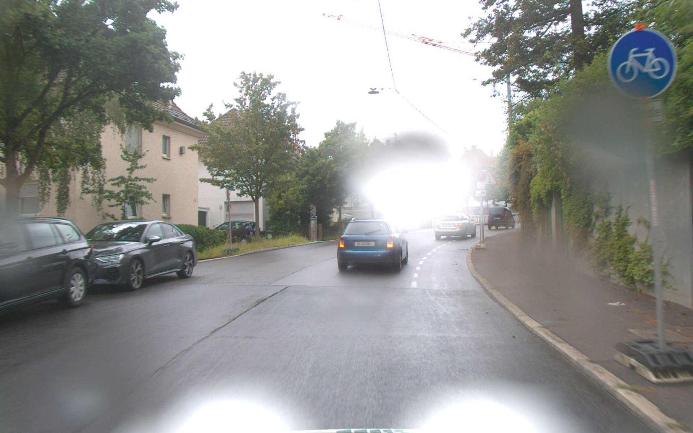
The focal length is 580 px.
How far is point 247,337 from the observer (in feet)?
23.3

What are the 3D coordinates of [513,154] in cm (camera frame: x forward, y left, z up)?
(2408, -665, 228)

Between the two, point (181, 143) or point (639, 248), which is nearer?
point (639, 248)

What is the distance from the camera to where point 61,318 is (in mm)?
8757

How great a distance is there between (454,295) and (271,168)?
686 inches

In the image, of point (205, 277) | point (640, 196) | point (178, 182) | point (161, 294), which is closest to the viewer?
point (640, 196)

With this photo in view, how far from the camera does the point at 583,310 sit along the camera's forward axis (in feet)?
27.7

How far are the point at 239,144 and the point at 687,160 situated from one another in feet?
75.0

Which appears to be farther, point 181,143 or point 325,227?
point 325,227

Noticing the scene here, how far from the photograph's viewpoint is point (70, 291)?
9.48 meters

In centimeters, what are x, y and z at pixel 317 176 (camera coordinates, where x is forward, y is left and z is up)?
(3895, 233, 230)

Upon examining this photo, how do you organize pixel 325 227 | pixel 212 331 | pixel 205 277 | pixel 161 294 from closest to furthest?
pixel 212 331 < pixel 161 294 < pixel 205 277 < pixel 325 227

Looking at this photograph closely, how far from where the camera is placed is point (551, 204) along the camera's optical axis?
59.7 feet

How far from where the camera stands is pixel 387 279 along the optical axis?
44.8 ft

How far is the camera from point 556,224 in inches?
697

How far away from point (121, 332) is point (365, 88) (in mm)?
22110

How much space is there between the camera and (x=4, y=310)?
7.98 metres

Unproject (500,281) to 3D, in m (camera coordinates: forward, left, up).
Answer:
(12.16, -3.10, -1.37)

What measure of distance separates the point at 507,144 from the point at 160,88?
734 inches

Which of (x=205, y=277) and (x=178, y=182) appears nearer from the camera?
(x=205, y=277)

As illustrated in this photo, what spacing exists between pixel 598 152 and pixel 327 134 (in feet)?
104

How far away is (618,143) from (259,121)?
19.4m

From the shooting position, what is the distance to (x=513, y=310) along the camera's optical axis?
924 centimetres
